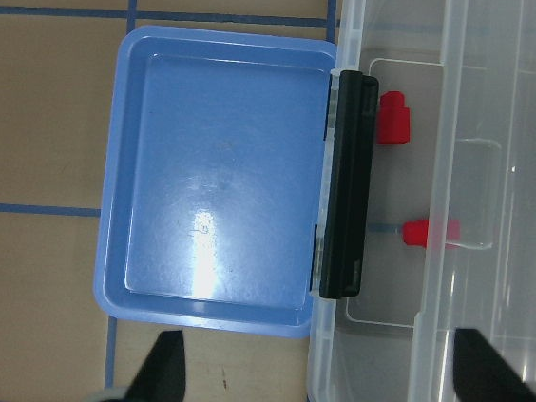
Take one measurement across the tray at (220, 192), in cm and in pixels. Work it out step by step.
True size ≈ 33.4 cm
Edges: (199, 326), (227, 33)
Apparent size = √((227 − 199)² + (326 − 33)²) = 294 px
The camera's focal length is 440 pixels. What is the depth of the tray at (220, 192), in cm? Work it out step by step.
Distance from the camera = focal length × true size / apparent size = 440 × 33.4 / 294 = 50.0 cm
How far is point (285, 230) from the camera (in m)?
0.519
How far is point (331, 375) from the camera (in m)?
0.355
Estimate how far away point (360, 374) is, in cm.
41.9
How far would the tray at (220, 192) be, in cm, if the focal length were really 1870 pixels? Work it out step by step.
Distance from the camera = focal length × true size / apparent size = 1870 × 33.4 / 294 = 212.4 cm
